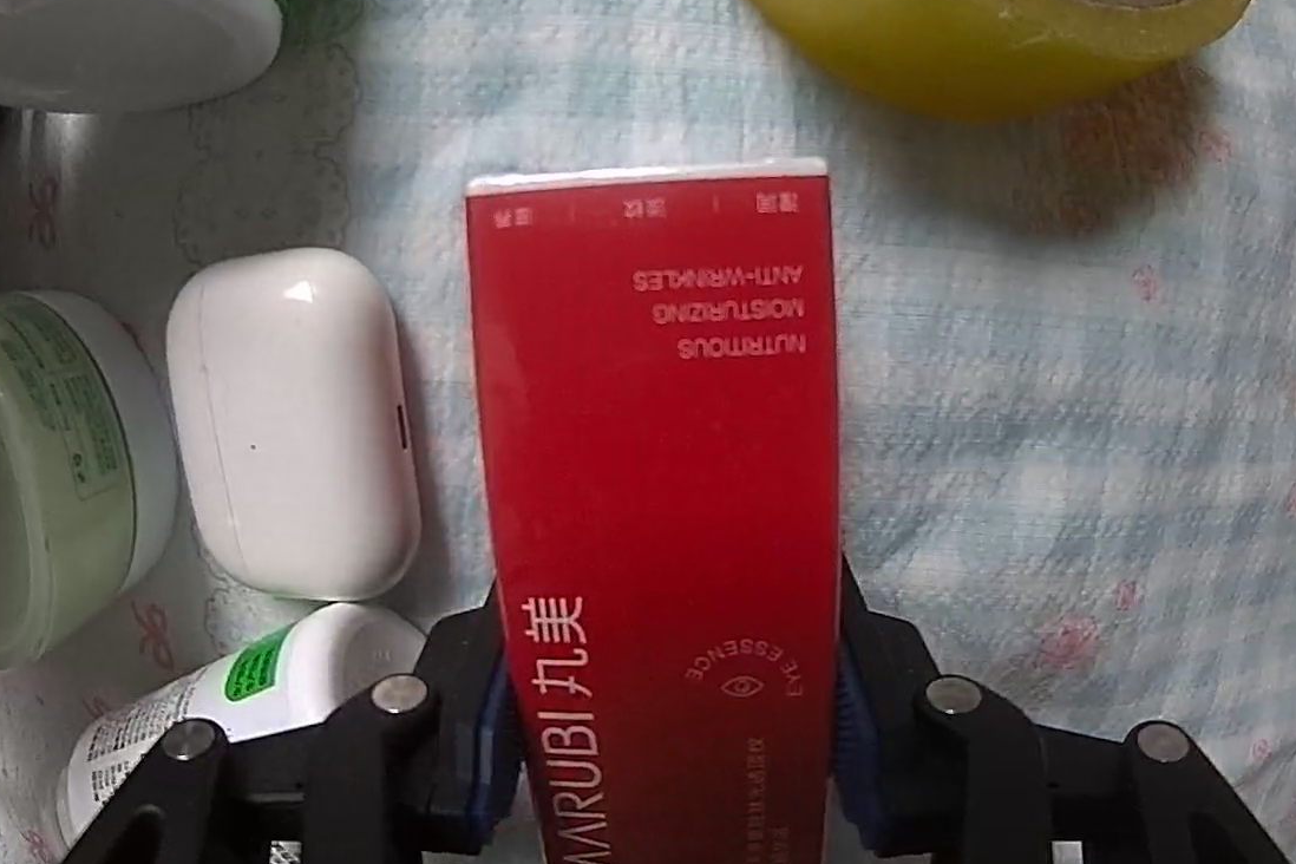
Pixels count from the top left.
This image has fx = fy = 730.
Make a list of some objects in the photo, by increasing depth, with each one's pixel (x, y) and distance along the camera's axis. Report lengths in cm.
white bottle: [295, 675], 8.8 cm
white earbuds case: [289, 407], 9.9 cm

